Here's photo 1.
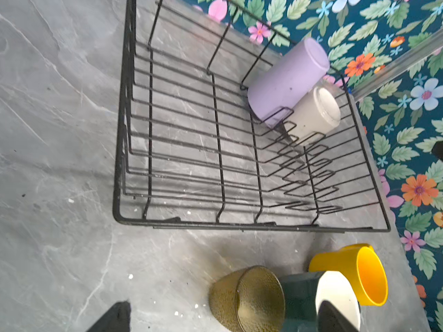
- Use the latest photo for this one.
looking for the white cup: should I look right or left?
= right
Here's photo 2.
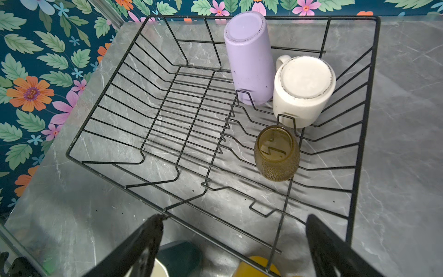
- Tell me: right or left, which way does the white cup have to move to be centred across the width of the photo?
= left
